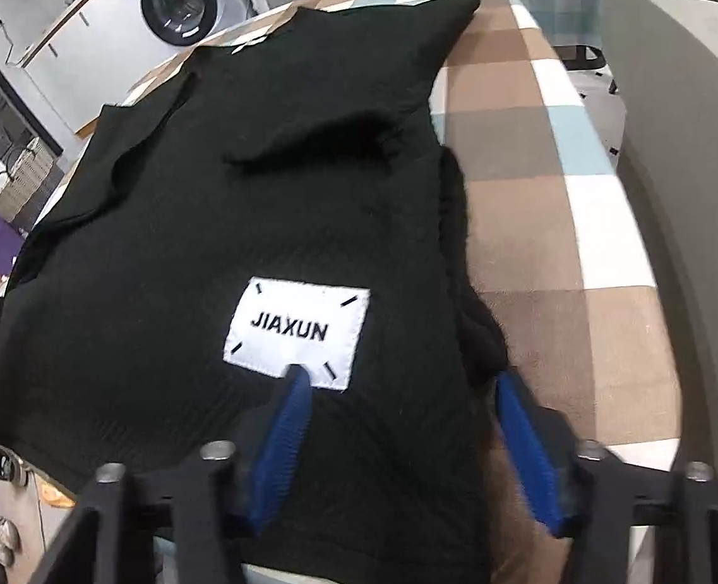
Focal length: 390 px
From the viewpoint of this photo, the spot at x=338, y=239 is 173 mm away.
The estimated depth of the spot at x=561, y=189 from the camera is 158 mm.
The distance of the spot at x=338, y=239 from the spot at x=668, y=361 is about 148 mm.
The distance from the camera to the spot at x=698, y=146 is 154 mm.
